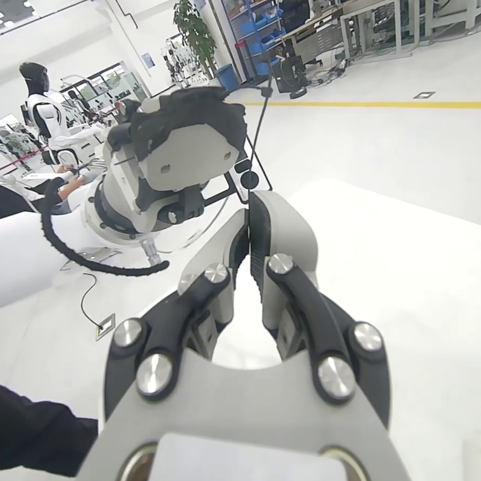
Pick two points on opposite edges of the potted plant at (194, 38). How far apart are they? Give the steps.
Real span ≈ 53.6 cm
Edges: (184, 44), (209, 31)
Span in pixels = √((209 - 184)² + (44 - 31)²) = 28 px
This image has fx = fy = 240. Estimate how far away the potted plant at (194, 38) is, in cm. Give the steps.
Depth = focal length · real span / span in pixels = 240 · 53.6 / 28 = 459.4 cm
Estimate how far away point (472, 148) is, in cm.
137.8
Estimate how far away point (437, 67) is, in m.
2.312
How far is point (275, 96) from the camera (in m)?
3.716
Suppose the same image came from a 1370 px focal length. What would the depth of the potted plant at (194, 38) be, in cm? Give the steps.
Depth = focal length · real span / span in pixels = 1370 · 53.6 / 28 = 2622.6 cm
